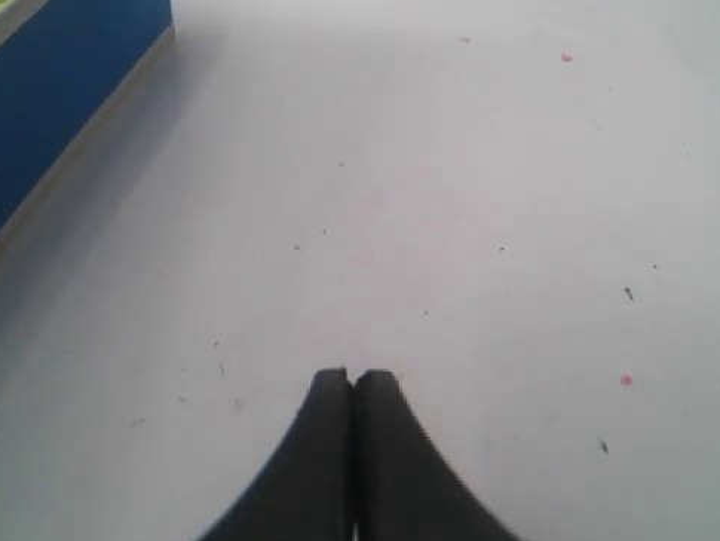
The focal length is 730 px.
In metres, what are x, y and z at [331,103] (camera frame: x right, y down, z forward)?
(-0.016, -0.092, 0.398)

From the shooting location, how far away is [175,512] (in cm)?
23.9

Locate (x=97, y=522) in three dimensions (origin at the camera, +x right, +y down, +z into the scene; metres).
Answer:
(-0.083, 0.079, 0.236)

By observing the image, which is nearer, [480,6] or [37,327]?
[37,327]

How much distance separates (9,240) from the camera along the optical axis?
1.043 ft

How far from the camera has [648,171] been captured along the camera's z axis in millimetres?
362

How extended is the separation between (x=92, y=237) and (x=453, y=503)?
276 millimetres

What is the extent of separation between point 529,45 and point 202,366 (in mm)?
291

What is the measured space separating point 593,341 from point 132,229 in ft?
0.660

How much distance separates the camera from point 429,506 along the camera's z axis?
0.261ft

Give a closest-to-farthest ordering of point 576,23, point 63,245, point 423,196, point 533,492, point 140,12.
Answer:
point 533,492 < point 63,245 < point 423,196 < point 140,12 < point 576,23

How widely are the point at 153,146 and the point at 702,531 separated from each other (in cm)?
28.7

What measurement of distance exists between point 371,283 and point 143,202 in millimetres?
117

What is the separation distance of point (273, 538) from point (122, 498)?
0.618 ft

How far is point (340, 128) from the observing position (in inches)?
15.01

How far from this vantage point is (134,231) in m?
0.325

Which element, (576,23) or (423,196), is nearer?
(423,196)

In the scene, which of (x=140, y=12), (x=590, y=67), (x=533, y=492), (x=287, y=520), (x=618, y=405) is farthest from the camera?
(x=590, y=67)

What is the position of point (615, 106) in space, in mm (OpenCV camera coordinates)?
(140, -90, 400)

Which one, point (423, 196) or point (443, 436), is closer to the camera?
point (443, 436)

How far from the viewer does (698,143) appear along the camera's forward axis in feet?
1.244

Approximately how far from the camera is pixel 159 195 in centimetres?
34.2

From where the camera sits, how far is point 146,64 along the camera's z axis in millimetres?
413
